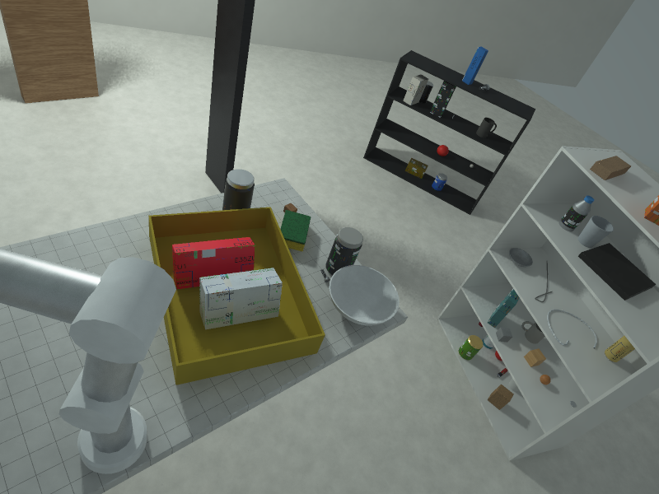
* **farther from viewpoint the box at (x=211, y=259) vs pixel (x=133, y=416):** box at (x=211, y=259)
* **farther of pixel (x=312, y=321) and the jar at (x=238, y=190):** jar at (x=238, y=190)
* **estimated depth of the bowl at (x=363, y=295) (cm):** 114
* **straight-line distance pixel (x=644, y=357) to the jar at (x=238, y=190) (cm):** 126
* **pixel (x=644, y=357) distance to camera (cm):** 132
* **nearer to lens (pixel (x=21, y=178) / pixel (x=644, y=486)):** pixel (x=644, y=486)
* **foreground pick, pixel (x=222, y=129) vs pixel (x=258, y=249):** pixel (x=258, y=249)
